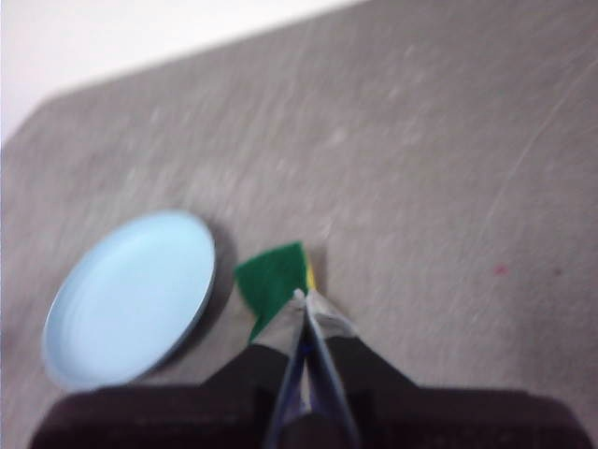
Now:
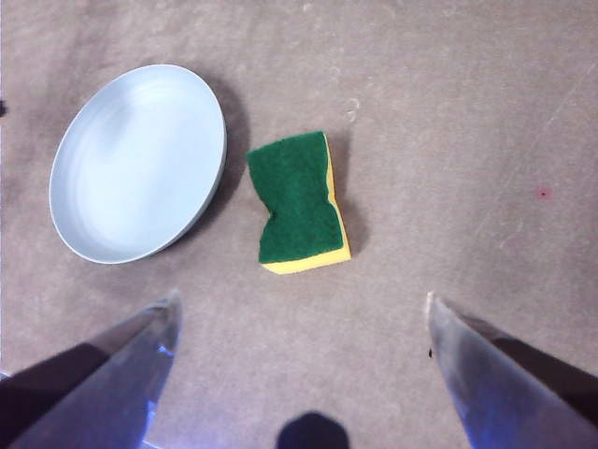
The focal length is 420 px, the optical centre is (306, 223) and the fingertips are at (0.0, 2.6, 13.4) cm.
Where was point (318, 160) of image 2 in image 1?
[298, 264]
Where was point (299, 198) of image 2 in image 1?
[283, 298]
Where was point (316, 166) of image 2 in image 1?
[296, 269]
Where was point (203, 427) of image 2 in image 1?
out of view
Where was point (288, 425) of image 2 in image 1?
out of view
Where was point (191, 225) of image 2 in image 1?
[181, 342]
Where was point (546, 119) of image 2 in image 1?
[486, 213]
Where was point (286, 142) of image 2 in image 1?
[268, 254]
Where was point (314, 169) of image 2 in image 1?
[294, 272]
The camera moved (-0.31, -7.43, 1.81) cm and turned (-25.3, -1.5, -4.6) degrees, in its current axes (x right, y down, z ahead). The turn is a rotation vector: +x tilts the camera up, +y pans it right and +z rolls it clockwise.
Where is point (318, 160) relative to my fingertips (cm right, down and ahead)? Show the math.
In image 1: (298, 264)
Lens distortion: small
Corrected for the turn = (298, 264) rotated by (25.3, 1.5, 4.6) degrees = (313, 72)
Parallax in y = 72 - 160 = -88 px
Pixels from centre = 72 - 223 = -151 px
Depth = (focal length × move down - pixels from centre × move ahead) / parallax = (420 × (-7.43) - (-151) × 1.81) / (-88) = (-3120.6 - (-273.31)) / (-88) = -2847.29 / (-88) = 32.4 cm
Right of the camera = (x - centre x) × depth / focal length = (318 - 306) × 32.4 / 420 = 0.9 cm
Down from the camera = (y - centre y) × depth / focal length = (160 - 223) × 32.4 / 420 = -4.9 cm
Offset = (right, down, depth) - fingertips = (0.9, -4.9, 32.4) - (0.0, 2.6, 13.4) = (0.9, -7.5, 19.0) cm
Would closing now pinch that exact spot? no
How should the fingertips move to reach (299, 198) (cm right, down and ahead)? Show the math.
In image 1: (283, 298)
Lens distortion: small
Corrected for the turn = (283, 298) rotated by (25.3, 1.5, 4.6) degrees = (295, 108)
Parallax in y = 108 - 198 = -90 px
Pixels from centre = 108 - 223 = -115 px
Depth = (focal length × move down - pixels from centre × move ahead) / parallax = (420 × (-7.43) - (-115) × 1.81) / (-90) = (-3120.6 - (-208.15)) / (-90) = -2912.45 / (-90) = 32.4 cm
Right of the camera = (x - centre x) × depth / focal length = (299 - 306) × 32.4 / 420 = -0.5 cm
Down from the camera = (y - centre y) × depth / focal length = (198 - 223) × 32.4 / 420 = -1.9 cm
Offset = (right, down, depth) - fingertips = (-0.5, -1.9, 32.4) - (0.0, 2.6, 13.4) = (-0.5, -4.5, 19.0) cm
Would closing now pinch that exact spot? no
